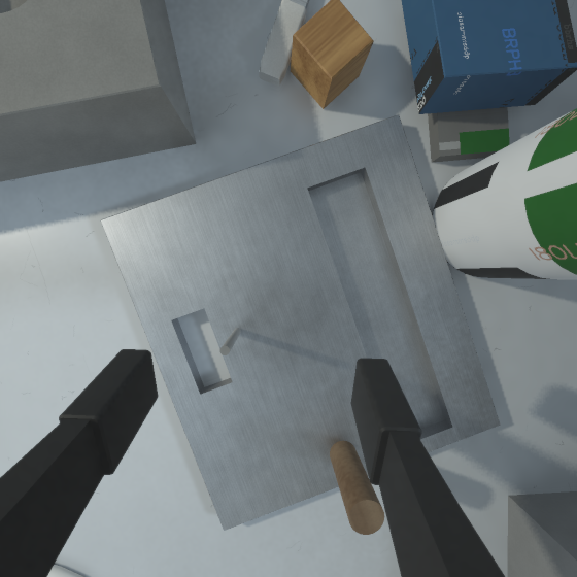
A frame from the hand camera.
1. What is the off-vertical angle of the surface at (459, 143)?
Approx. 90°.
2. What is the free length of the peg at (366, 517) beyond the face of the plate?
Approx. 46mm.
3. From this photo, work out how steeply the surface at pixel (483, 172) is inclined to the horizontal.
Approx. 89°.
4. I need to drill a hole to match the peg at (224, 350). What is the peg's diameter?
Approx. 4mm.
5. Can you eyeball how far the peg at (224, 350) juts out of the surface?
Approx. 43mm.
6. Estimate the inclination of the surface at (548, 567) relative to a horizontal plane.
Approx. 90°.
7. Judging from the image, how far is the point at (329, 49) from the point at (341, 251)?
Approx. 100mm.
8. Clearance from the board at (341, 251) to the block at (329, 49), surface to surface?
Approx. 20mm.
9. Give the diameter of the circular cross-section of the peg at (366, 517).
Approx. 16mm.
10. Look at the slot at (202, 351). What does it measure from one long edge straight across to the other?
Approx. 19mm.
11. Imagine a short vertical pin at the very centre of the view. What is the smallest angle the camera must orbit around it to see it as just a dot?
Approx. 4°.
